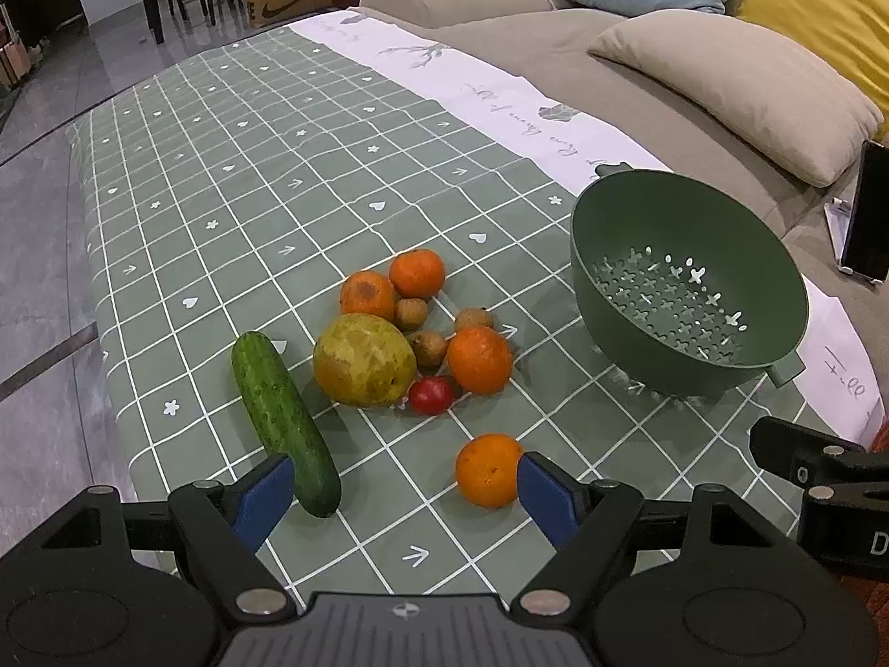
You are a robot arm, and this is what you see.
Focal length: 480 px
Taking depth into account, what's the distance between the big yellow-green pear-ish fruit seen at (364, 359) and the small red fruit seen at (430, 395)?
2.1 inches
Estimate depth: the small red fruit seen at (430, 395).
12.4 inches
Ignore everything else; how wide is the small red fruit seen at (430, 395)?
1.2 inches
Determine the physical width of the cucumber.
1.4 inches
The lone orange seen at (488, 469) is how far from the cucumber seen at (284, 421)?
5.0 inches
